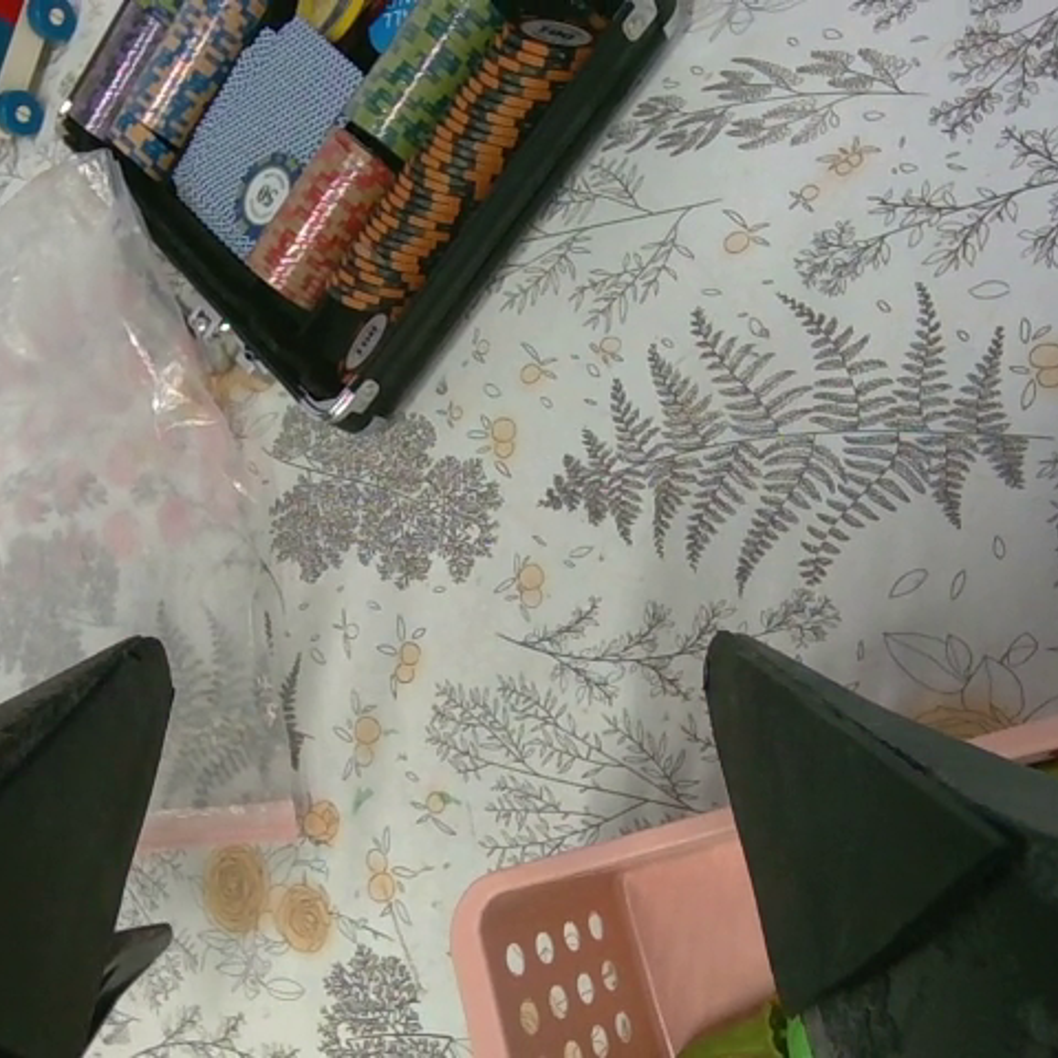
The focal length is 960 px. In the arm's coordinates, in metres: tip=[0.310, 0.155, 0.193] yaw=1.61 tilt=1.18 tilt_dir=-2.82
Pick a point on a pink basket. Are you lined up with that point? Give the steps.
Pink basket: at (609, 957)
Going straight down, the gripper lands at: (775, 702)
Gap right in the picture ≈ -0.050 m
Gap up in the picture ≈ -0.077 m
Picture right, in the arm's axes = (cos(yaw), sin(yaw)) = (cos(1.61), sin(1.61)) = (-0.039, 0.999)
Picture up, in the arm's axes = (-sin(yaw), cos(yaw)) = (-0.999, -0.039)
Move = gap right * picture right + gap up * picture up = -0.050 * (-0.039, 0.999) + (-0.077) * (-0.999, -0.039) = (0.079, -0.047) m
Target = tip + move = (0.310, 0.155) + (0.079, -0.047) = (0.389, 0.108) m
Length of the move = sqrt(0.079^2 + (-0.047)^2) = 0.092 m
Lined up (within 0.02 m)? 0.092 >= 0.02, so no
